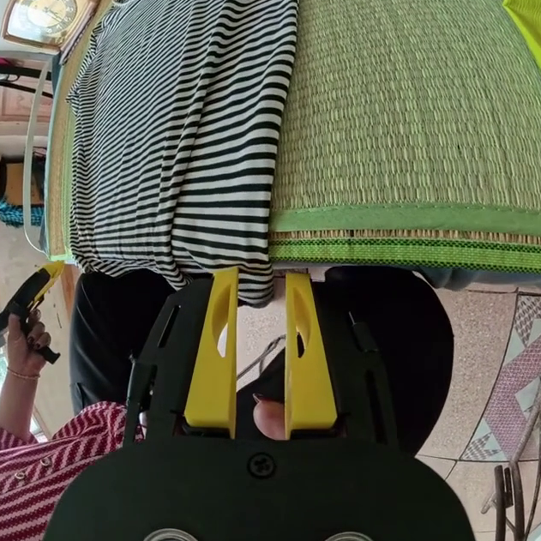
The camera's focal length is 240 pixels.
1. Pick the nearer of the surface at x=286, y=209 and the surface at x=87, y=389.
Pretty sure it's the surface at x=286, y=209.
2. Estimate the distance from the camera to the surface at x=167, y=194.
Approximately 19.4 cm.
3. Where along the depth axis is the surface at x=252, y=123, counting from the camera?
It's 14.4 cm away.
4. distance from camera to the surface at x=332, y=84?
I'd say 12.1 cm.
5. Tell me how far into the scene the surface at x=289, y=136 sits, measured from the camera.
The camera is 14.0 cm from the surface at x=289, y=136.
